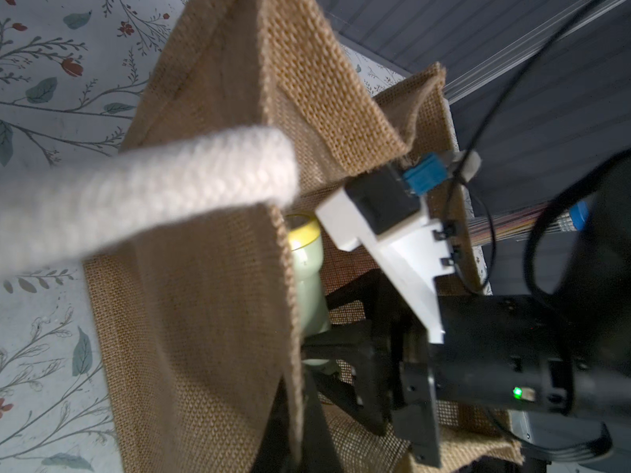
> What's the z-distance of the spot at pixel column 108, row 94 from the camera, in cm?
24.5 centimeters.
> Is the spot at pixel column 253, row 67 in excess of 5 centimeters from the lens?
yes
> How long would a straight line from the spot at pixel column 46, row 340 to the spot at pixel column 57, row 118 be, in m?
About 0.179 meters, straight-line.
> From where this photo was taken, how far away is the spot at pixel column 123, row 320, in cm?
Maybe 19.9 centimeters.
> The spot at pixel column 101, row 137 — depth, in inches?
Approximately 9.3 inches.
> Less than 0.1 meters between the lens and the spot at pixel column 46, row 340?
no
